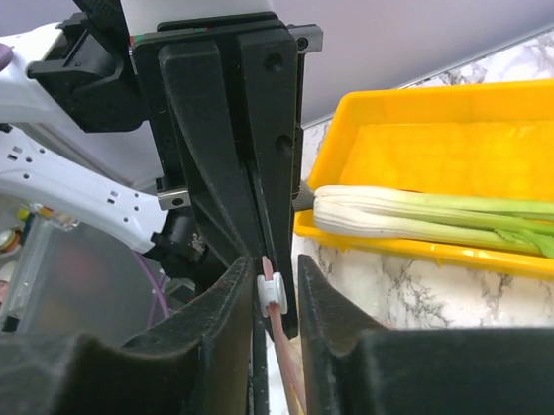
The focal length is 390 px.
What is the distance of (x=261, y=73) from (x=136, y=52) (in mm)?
46

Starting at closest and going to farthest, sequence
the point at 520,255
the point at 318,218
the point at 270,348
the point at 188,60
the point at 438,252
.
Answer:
the point at 188,60 < the point at 520,255 < the point at 438,252 < the point at 318,218 < the point at 270,348

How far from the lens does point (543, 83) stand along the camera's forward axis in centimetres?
44.8

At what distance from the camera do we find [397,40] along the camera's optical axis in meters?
0.624

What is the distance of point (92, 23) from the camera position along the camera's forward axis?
0.729ft

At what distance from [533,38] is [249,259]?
0.652 meters

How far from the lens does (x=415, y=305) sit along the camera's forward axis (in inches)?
17.40

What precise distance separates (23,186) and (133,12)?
0.345 m

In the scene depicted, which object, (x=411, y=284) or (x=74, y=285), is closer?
(x=411, y=284)

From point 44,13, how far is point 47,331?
53.2 centimetres

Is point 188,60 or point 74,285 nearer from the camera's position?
point 188,60

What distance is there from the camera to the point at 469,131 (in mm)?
530

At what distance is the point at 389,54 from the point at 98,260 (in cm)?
64.9

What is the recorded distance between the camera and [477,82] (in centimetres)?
57.4

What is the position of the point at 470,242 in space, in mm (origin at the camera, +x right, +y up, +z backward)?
(204, -37, -401)

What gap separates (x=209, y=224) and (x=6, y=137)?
1.096ft

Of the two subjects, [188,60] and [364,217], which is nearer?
[188,60]

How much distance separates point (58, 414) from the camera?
30mm

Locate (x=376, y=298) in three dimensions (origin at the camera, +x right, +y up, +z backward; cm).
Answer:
(12.1, -11.1, -46.9)

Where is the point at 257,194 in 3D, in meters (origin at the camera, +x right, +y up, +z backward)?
(-0.008, 0.005, -0.161)

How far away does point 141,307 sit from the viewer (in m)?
0.637

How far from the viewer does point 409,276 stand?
0.463 meters

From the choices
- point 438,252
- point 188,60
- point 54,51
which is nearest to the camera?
point 188,60
